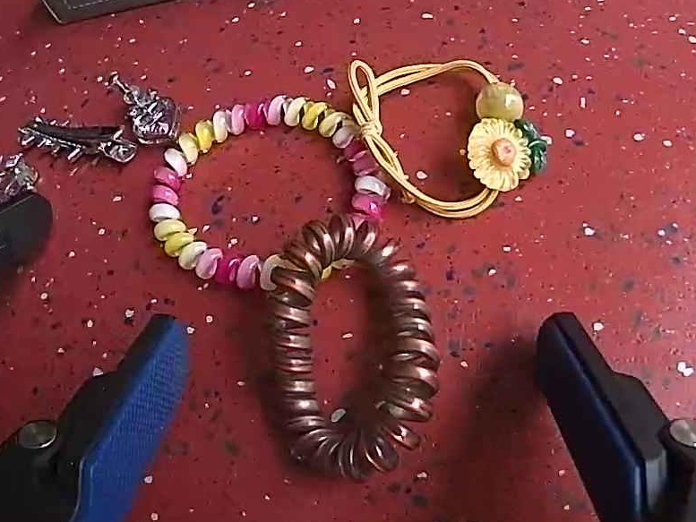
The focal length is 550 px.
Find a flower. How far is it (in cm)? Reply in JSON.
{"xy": [497, 151], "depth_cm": 13.6}
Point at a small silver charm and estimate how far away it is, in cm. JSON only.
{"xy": [9, 179], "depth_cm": 16.9}
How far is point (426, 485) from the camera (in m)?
0.109
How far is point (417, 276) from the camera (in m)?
0.137
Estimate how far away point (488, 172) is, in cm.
13.7
